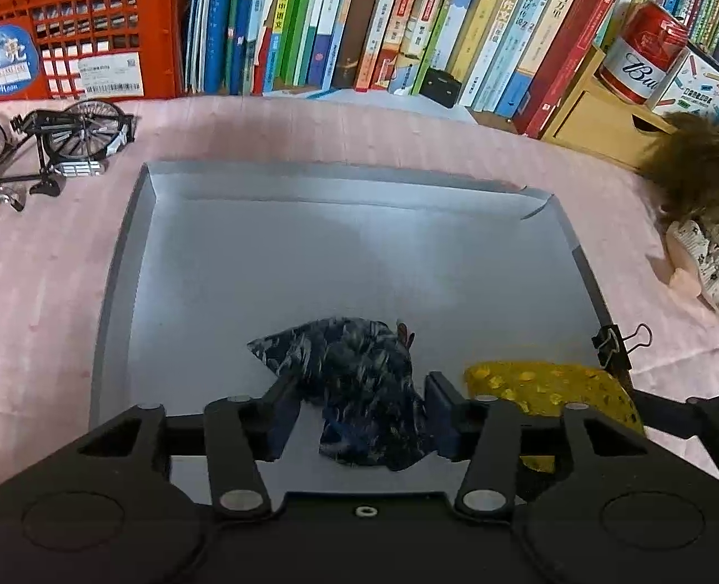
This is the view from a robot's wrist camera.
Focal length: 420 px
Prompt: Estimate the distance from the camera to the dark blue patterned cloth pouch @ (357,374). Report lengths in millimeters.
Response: 198 mm

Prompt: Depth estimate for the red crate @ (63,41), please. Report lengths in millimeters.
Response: 224 mm

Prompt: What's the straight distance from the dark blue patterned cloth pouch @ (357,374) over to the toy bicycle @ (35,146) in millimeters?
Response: 303 mm

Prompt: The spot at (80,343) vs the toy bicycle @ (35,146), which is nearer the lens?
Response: the spot at (80,343)

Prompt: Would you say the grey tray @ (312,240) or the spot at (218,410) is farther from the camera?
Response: the grey tray @ (312,240)

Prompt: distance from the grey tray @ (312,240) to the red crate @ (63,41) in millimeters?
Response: 274 mm

